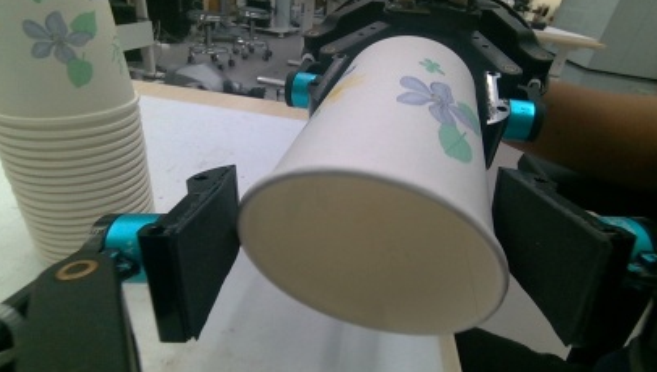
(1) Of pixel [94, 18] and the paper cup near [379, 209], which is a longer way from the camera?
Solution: Pixel [94, 18].
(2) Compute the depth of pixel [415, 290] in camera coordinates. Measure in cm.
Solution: I'd estimate 9.7 cm.
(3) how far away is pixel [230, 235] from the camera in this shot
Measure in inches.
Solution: The camera is 3.6 in from pixel [230, 235].
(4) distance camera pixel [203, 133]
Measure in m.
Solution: 0.420 m or so.
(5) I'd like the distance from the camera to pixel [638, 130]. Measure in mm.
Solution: 285 mm.
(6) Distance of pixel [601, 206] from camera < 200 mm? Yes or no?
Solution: no
